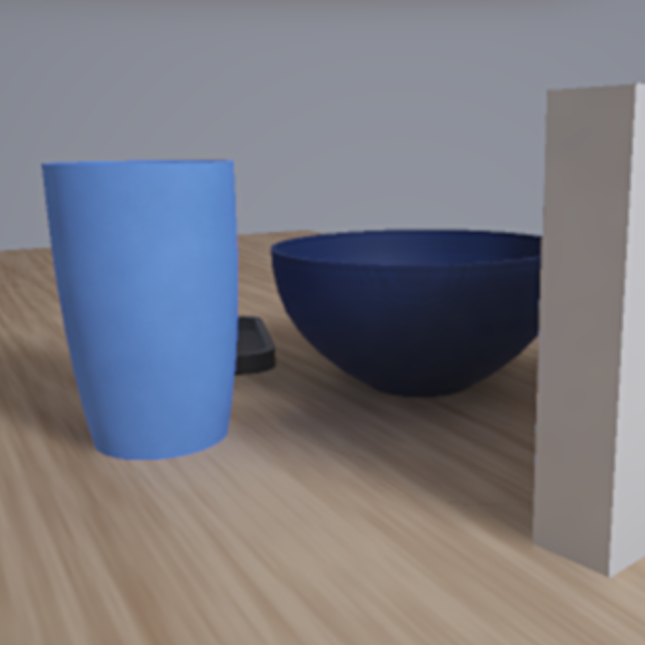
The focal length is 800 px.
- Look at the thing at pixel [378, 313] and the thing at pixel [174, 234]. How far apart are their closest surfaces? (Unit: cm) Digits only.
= 3.1
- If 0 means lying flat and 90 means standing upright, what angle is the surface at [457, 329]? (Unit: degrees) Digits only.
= 67
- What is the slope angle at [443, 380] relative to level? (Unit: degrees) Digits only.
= 39
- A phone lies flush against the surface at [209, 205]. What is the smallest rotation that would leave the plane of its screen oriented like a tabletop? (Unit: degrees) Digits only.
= 89
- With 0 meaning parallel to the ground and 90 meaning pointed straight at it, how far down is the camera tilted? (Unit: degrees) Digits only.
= 12
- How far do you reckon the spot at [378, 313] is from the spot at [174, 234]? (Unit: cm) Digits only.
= 10.5
